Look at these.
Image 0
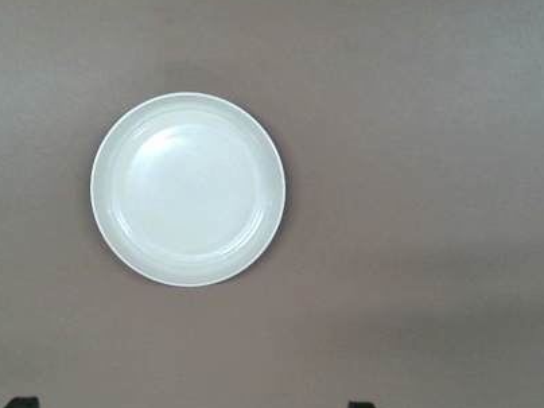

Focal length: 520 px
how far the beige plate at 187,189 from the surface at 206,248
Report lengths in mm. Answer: 66
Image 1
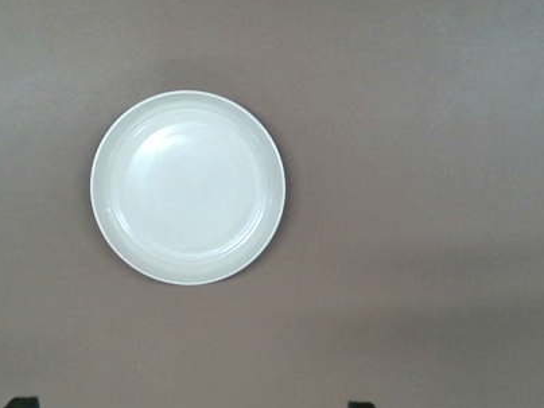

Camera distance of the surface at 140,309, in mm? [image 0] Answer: 563
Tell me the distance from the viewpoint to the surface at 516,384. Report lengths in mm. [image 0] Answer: 597
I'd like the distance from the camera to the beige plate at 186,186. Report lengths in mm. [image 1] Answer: 548
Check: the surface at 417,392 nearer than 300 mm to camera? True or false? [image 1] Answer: False
